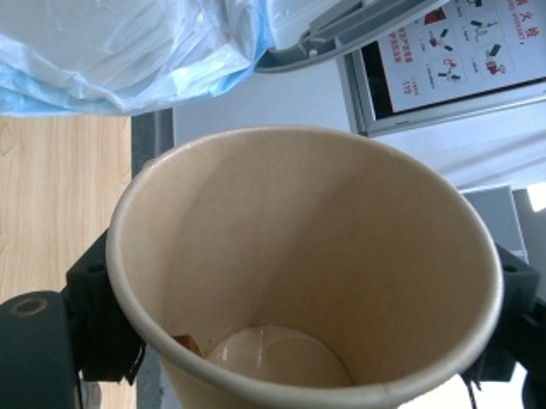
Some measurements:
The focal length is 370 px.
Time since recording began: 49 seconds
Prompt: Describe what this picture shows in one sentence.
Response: A black gripper holds a beige paper cup in front of the camera, with a plastic bag, a wood-look surface and a sign with red writing in the background.

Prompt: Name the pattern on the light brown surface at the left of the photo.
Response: Wood grain

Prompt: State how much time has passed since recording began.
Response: 49 seconds have passed since recording began.

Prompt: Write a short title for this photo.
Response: Paper Cup Held by Gripper

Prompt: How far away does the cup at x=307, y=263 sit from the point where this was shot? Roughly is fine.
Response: 5 inches

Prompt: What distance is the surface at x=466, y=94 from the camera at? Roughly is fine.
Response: 53 inches

